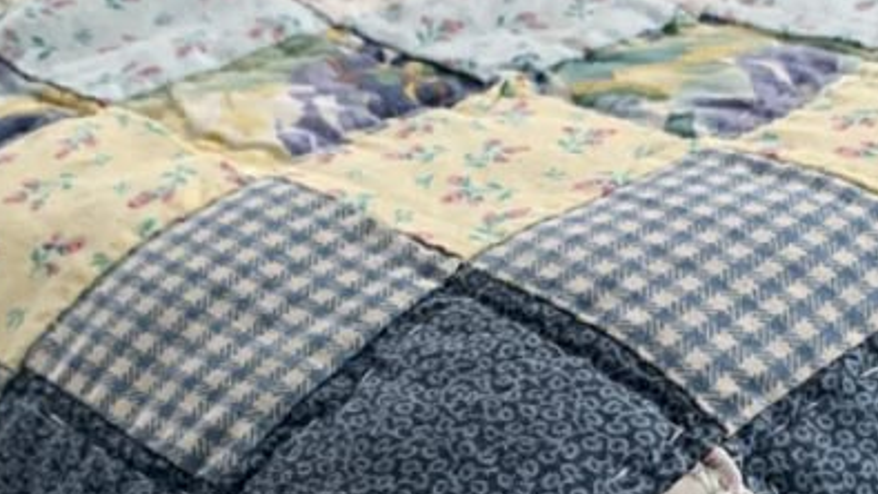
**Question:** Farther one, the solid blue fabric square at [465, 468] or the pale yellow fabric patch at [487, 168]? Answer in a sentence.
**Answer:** I'd go with the pale yellow fabric patch.

